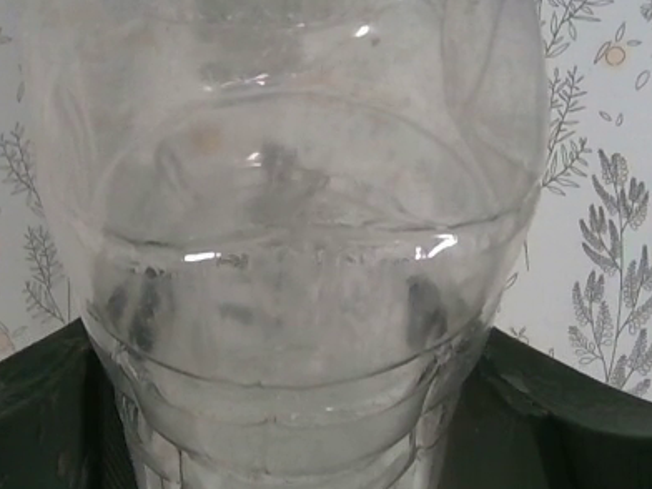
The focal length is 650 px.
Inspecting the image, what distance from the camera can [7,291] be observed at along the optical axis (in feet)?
1.04

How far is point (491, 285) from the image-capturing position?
0.28m

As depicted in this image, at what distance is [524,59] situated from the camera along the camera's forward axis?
271 millimetres

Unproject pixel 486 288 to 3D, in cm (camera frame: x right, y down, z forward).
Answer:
(6.7, 1.8, 28.0)

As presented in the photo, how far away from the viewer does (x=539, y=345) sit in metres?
0.28

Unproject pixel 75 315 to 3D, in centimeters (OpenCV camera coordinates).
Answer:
(-12.3, 3.5, 31.3)

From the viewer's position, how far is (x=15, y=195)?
31.4cm

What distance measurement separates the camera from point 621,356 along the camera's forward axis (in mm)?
276

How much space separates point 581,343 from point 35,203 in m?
0.26

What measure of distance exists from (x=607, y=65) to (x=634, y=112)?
2.2cm

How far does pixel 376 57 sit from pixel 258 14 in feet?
0.16

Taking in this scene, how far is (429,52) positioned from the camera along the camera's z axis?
0.27 m

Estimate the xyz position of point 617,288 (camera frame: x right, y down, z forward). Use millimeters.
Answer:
(118, 18, 274)

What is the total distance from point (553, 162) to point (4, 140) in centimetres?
25.9

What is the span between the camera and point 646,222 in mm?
271

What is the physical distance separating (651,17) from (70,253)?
10.89 inches

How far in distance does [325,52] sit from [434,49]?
5.2 centimetres

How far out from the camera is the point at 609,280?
0.27 meters
